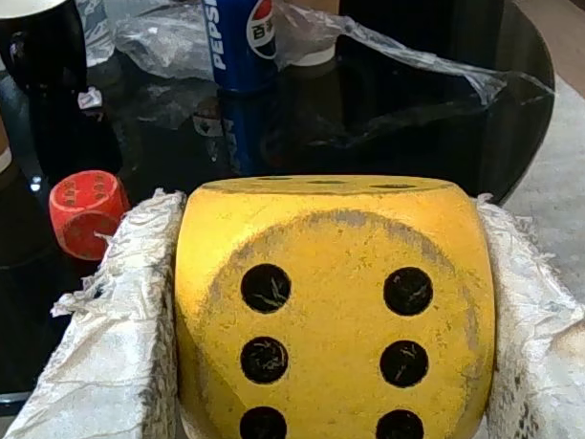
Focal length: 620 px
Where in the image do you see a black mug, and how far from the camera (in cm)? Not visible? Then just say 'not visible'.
(35, 35), 57.8 cm
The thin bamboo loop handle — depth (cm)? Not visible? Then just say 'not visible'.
not visible
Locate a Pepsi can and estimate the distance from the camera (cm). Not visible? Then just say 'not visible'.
(240, 21), 58.1 cm
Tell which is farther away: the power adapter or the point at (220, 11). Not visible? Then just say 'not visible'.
not visible
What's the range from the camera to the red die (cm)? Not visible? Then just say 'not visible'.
42.2 cm
